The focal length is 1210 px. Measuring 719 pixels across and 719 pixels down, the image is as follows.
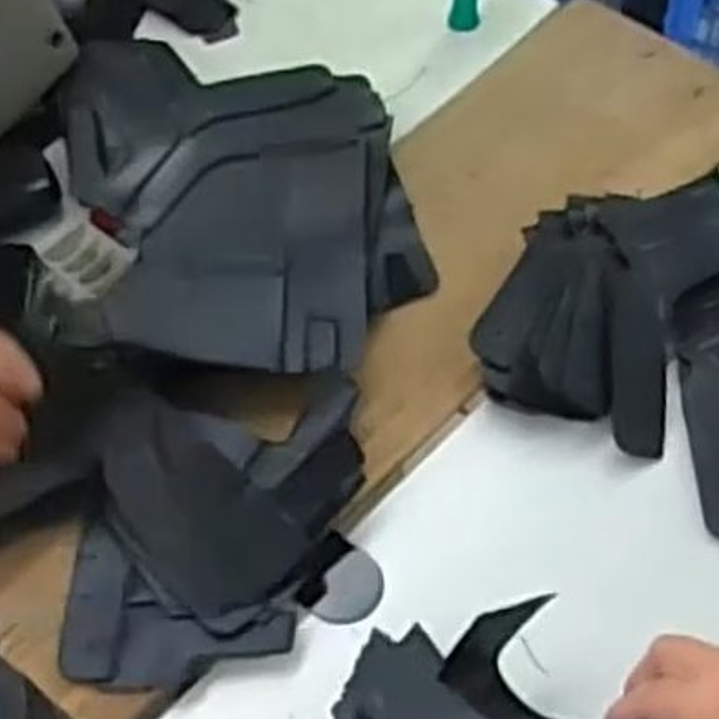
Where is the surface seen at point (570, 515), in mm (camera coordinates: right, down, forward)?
(107, 79, 608)

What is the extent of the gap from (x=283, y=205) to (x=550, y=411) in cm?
20.2

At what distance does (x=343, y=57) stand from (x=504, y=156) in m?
0.16

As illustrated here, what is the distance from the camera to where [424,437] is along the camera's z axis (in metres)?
0.64

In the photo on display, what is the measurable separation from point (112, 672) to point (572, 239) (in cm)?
33.1

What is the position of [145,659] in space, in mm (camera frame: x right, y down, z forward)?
(-101, 141, 560)

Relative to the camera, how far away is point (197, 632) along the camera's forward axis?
0.57 metres

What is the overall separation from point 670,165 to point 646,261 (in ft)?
0.39

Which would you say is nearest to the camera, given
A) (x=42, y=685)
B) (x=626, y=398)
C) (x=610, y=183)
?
(x=42, y=685)

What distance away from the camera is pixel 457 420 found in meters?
0.64

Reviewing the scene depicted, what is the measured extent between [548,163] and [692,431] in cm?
20.3

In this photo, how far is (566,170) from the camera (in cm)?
74.1

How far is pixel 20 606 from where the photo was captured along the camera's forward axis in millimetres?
591

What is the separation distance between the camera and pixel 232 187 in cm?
72.7

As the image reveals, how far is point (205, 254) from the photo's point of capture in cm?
68.1

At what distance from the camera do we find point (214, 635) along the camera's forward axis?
0.56 metres

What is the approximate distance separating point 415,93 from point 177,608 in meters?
0.40

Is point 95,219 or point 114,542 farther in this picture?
point 95,219

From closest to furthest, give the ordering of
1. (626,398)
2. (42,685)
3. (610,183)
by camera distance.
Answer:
(42,685) < (626,398) < (610,183)

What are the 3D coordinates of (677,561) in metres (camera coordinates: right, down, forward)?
(0.160, 0.101, 0.599)

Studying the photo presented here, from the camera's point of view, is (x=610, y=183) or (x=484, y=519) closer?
(x=484, y=519)

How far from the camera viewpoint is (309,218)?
2.305 feet
